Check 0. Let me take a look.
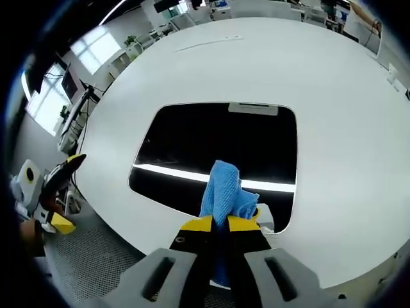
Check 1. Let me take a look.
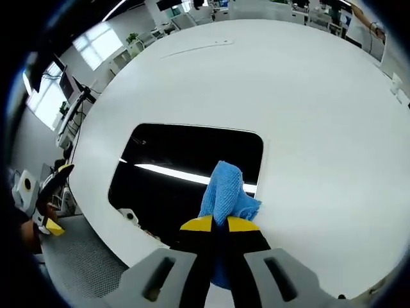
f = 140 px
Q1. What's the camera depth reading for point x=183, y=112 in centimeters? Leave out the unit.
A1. 21

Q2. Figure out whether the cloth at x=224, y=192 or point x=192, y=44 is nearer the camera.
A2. cloth at x=224, y=192

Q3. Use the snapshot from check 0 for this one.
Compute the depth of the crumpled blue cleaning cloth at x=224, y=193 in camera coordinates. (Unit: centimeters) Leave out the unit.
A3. 11

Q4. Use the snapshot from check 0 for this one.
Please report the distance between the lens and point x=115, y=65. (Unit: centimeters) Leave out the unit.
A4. 264

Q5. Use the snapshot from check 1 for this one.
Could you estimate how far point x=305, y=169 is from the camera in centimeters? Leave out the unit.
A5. 13

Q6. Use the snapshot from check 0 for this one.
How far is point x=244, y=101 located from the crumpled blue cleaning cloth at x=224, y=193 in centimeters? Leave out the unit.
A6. 14

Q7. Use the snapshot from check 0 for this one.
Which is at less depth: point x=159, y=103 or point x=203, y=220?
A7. point x=203, y=220

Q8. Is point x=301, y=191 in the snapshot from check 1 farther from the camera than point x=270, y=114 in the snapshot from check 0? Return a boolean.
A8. false

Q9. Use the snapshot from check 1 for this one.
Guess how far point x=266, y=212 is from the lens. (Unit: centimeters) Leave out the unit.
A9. 12

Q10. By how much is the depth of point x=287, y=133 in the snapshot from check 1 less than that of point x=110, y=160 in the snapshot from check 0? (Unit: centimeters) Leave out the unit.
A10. 8

